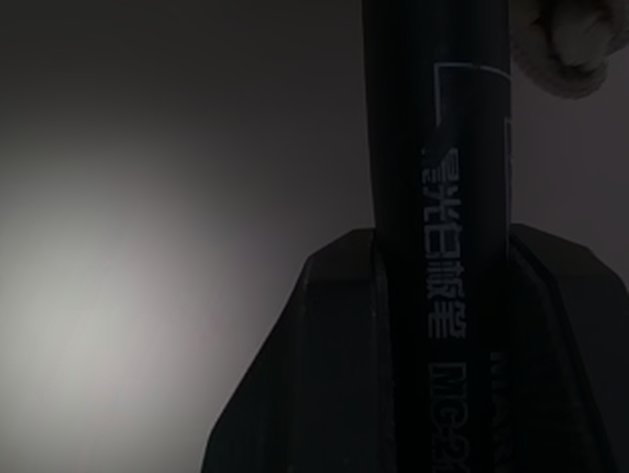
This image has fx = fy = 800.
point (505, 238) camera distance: 0.085 m
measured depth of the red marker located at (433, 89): 0.082 m
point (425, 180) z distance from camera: 0.083 m
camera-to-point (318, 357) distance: 0.068 m
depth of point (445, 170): 0.082 m
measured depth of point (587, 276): 0.077 m
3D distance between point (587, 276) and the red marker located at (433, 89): 0.025 m
